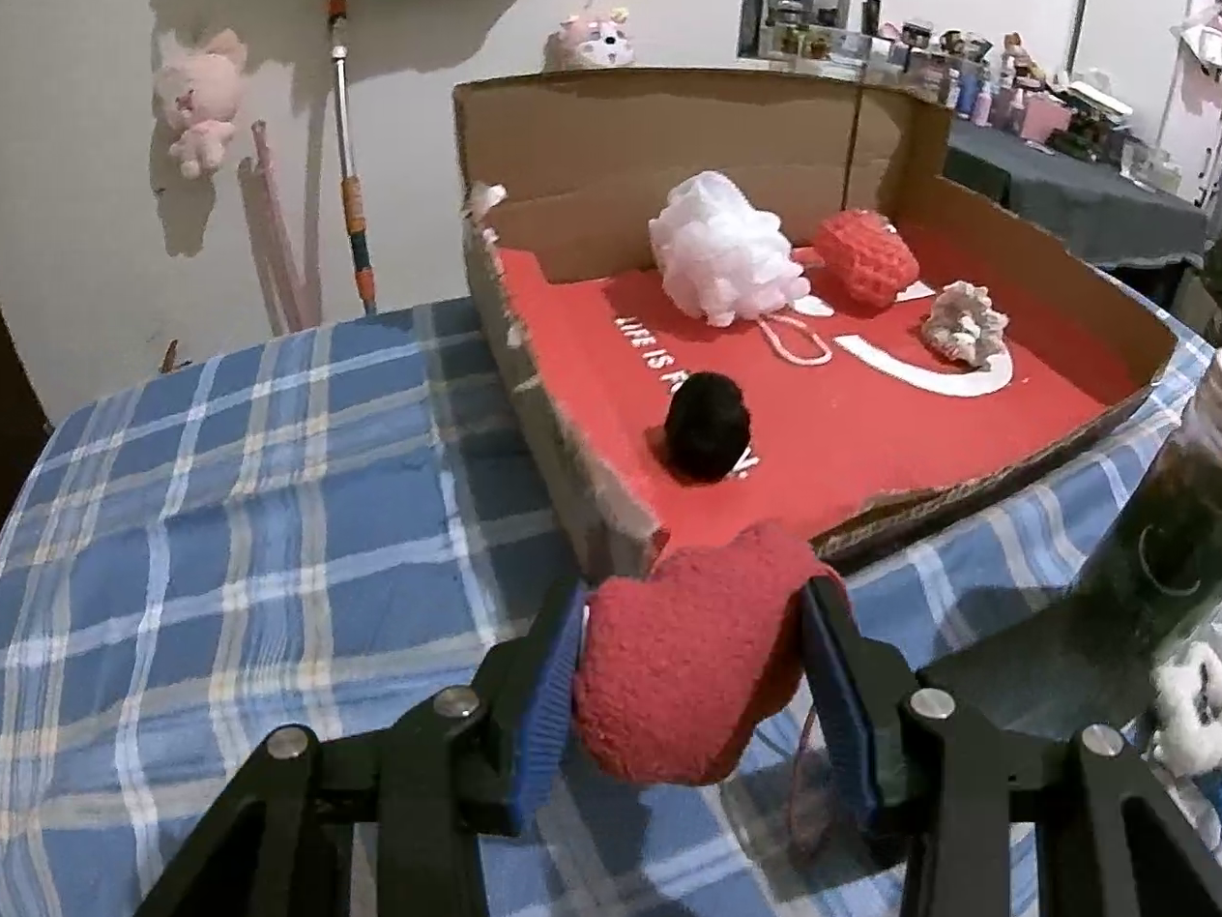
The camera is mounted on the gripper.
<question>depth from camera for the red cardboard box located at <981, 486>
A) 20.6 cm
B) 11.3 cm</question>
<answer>A) 20.6 cm</answer>
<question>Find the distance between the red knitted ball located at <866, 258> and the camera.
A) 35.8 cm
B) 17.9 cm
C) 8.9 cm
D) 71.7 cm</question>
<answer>A) 35.8 cm</answer>
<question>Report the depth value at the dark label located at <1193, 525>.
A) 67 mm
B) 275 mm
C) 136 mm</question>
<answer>C) 136 mm</answer>
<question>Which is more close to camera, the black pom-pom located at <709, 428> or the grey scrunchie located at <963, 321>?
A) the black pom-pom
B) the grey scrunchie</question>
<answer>A) the black pom-pom</answer>
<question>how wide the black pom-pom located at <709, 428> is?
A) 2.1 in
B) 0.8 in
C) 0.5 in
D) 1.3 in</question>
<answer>D) 1.3 in</answer>
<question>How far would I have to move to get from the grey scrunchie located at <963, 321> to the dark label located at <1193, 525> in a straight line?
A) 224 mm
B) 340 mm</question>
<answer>A) 224 mm</answer>
